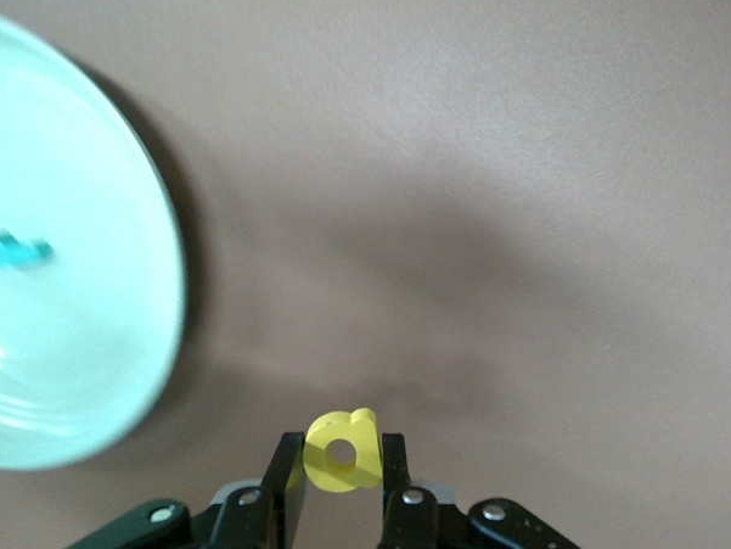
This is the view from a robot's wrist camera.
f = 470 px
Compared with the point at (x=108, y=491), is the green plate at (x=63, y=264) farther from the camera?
nope
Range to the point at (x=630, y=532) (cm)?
I'd say 21.0 centimeters.
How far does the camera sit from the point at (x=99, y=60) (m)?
Around 0.200 meters.
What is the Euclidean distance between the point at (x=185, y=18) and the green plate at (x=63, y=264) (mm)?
That's roughly 120 millimeters.
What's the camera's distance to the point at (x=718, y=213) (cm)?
About 17.8 centimeters.
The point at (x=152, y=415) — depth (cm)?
Roughly 23.4 centimeters from the viewpoint.
